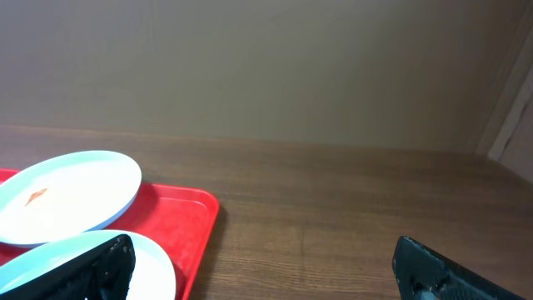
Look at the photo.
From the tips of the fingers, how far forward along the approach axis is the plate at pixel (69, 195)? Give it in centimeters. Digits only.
25.0

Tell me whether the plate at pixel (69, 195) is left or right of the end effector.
left

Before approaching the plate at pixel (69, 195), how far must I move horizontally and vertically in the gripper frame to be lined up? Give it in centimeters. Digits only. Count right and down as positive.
[-28.2, 15.0]

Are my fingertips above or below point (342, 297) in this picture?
above

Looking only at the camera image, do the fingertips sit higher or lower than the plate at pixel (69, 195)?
lower

